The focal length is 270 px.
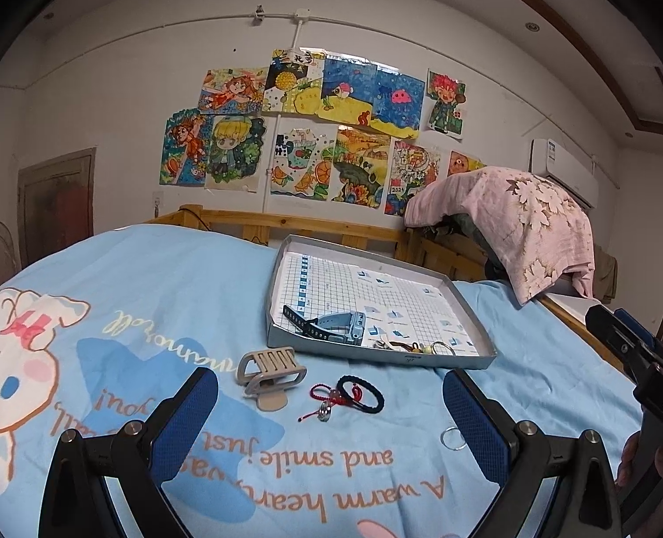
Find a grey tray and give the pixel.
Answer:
(466,365)

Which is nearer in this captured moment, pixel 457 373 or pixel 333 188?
pixel 457 373

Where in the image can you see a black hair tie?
(361, 393)

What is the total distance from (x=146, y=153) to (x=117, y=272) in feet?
3.682

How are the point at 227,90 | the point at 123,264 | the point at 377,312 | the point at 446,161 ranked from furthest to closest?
1. the point at 446,161
2. the point at 227,90
3. the point at 377,312
4. the point at 123,264

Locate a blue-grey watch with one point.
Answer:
[336, 326]

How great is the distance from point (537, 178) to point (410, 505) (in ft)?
2.990

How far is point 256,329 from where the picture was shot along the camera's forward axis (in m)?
0.323

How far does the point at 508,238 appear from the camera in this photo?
60.1 centimetres

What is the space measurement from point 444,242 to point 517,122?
3.517 feet

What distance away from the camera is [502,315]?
46.5cm

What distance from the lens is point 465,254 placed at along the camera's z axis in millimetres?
923

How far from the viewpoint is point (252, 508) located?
0.394ft

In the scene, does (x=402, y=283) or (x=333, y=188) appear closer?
(x=402, y=283)

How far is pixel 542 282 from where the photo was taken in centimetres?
50.5

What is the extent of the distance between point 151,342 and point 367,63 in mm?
1398

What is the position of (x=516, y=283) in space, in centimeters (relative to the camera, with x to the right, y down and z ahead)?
(42.8, 2.4, 52.2)

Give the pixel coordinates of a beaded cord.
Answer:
(411, 347)

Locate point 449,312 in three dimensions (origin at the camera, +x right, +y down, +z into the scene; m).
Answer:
(0.230, 0.082, 0.489)

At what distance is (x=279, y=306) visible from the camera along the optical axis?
37.2 centimetres

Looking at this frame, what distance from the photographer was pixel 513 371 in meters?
0.327
